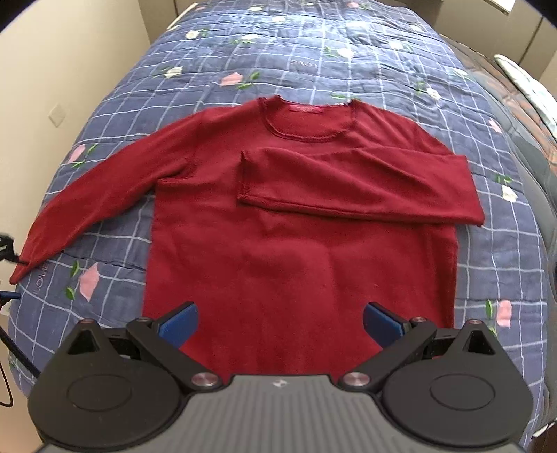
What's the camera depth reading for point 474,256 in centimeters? 29.8 centimeters
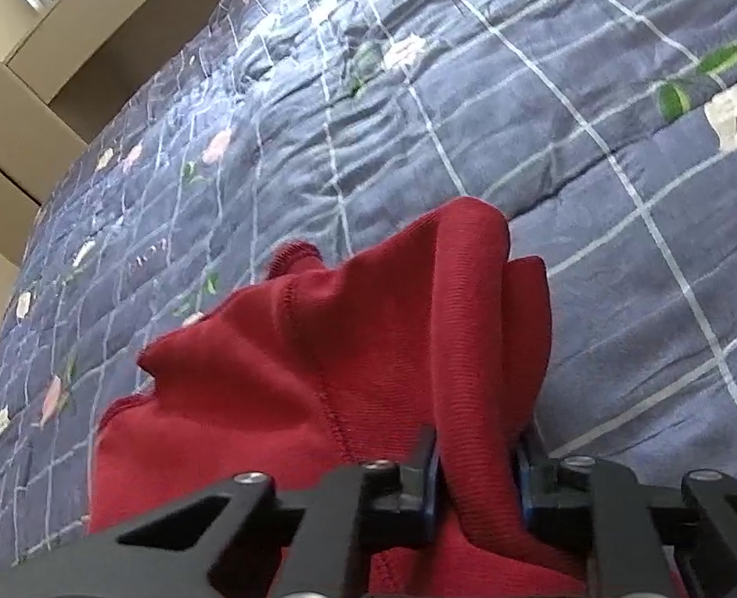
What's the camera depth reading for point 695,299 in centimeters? 17.5 centimeters
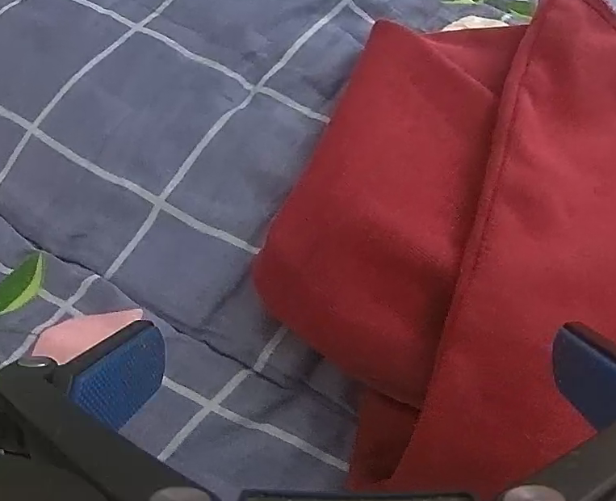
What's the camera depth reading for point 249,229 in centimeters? 23.3 centimeters
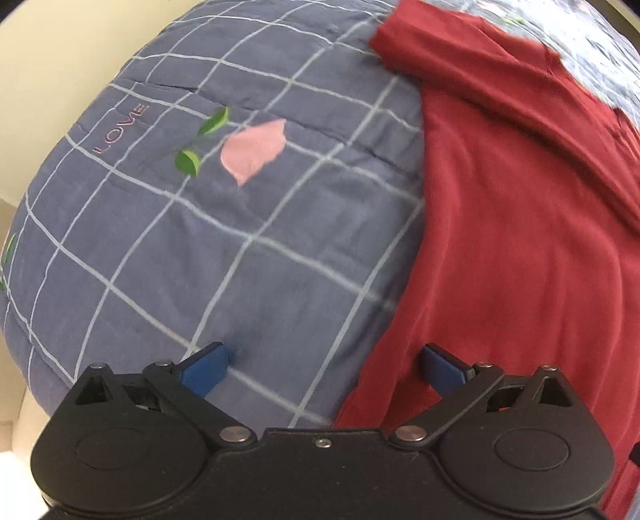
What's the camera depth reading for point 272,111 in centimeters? 18.7 centimeters
